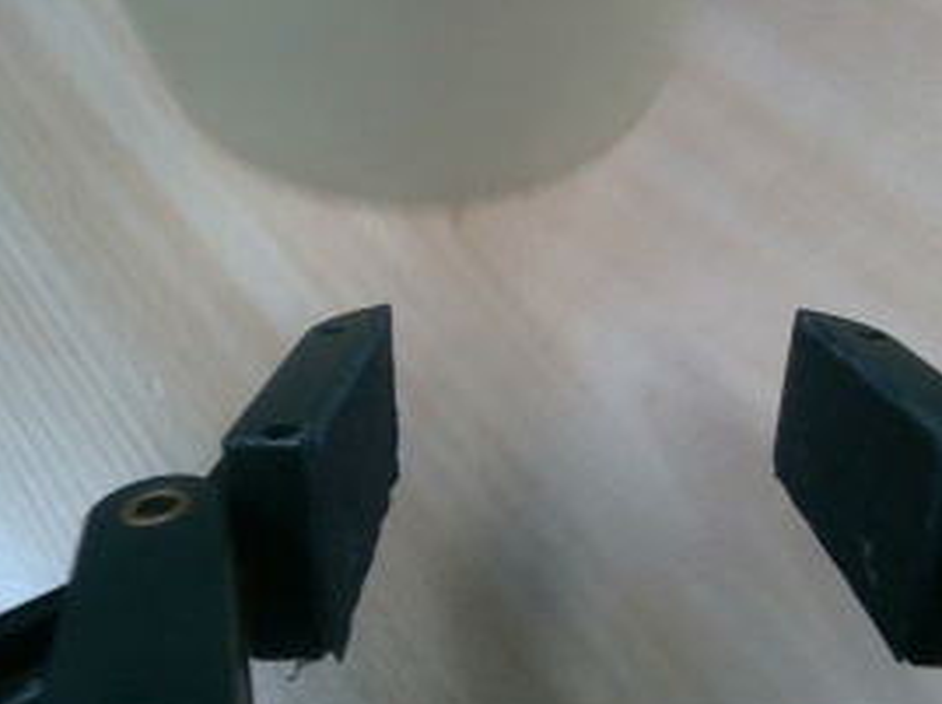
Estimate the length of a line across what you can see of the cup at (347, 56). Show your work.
Actual span ≈ 12.1 cm
Endpoints: (152, 56), (667, 56)
Span in pixels = 667 - 152 = 515 px
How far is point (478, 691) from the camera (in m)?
0.129
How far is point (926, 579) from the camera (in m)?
0.074
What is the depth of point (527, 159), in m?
0.177
